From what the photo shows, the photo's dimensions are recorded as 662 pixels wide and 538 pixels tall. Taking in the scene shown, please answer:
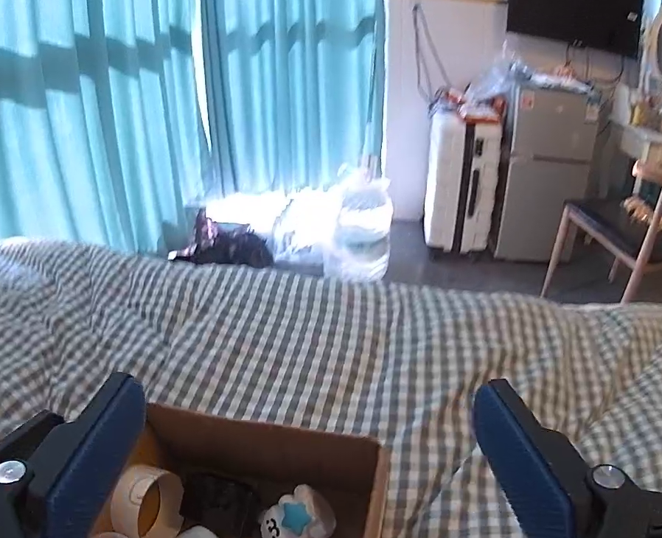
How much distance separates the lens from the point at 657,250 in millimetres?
1237

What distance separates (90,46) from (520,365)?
1.500 metres

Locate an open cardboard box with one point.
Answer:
[371,505]

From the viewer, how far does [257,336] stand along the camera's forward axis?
575 millimetres

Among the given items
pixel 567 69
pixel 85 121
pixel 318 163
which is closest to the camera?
pixel 85 121

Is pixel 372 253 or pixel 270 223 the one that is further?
pixel 270 223

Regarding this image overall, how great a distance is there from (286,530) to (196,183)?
2091mm

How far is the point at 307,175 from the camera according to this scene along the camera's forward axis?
2438 mm

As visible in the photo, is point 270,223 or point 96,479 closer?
point 96,479

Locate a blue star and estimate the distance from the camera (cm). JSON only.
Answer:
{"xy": [293, 523], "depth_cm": 32.6}

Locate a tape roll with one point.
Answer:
(150,501)

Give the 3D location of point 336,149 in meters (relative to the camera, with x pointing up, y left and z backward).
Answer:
(0.633, -0.032, -2.367)

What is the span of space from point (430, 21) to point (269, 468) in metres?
2.071

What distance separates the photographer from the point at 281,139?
2.345 m

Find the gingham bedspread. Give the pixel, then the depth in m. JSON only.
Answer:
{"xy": [385, 335], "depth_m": 0.578}

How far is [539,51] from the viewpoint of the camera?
71.54 inches

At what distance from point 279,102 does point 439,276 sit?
119.4cm

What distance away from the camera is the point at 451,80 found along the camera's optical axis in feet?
6.539

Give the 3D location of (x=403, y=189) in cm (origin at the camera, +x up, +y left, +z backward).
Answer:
(41.1, -38.0, -233.1)

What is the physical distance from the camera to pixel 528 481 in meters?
0.090

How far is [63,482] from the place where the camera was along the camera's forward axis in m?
0.072
